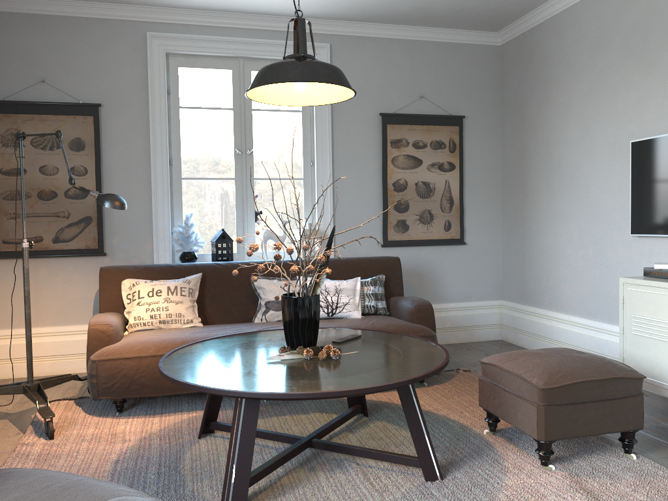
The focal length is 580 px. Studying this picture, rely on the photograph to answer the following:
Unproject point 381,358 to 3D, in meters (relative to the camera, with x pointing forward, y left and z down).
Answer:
(2.53, -0.21, 0.49)

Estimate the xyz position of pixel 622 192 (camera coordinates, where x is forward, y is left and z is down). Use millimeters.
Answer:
(3828, -1910, -357)

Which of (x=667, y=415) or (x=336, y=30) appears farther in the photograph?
(x=336, y=30)

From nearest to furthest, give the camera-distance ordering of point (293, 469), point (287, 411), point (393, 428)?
1. point (293, 469)
2. point (393, 428)
3. point (287, 411)

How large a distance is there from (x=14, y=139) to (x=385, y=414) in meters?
3.24

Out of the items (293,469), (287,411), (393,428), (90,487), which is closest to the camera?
(90,487)

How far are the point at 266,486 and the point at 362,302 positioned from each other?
184cm

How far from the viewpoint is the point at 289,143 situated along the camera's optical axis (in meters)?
4.78

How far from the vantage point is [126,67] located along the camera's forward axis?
4.39 meters

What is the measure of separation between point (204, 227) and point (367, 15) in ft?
7.00

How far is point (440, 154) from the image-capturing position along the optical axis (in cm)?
503

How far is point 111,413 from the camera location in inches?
129

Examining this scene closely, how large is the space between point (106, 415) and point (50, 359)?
1.32 meters

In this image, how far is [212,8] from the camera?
442 centimetres

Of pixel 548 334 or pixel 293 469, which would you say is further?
pixel 548 334

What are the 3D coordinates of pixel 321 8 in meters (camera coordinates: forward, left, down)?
(4.45, 0.09, -1.83)

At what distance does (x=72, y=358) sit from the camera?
4.32m

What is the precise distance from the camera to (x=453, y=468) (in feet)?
8.24

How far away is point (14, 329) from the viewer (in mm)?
4236

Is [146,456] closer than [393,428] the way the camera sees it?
Yes

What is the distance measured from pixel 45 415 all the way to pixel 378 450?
171 centimetres

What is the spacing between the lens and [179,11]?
4.41m

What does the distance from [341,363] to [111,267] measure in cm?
211
